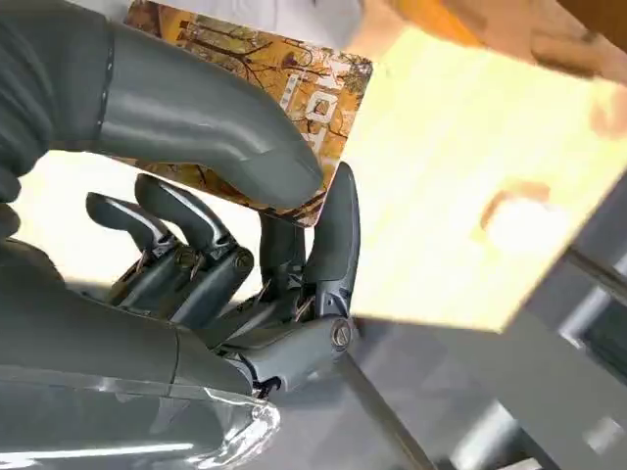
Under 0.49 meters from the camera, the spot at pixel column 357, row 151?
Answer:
Yes
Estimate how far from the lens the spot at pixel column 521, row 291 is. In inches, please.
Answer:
19.0 inches
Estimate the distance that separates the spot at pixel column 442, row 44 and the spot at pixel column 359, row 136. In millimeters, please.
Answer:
69 millimeters
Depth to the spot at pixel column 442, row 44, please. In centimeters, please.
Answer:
24.0 centimeters
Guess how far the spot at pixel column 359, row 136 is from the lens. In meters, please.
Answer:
0.246 meters
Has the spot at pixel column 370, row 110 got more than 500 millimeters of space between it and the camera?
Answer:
No
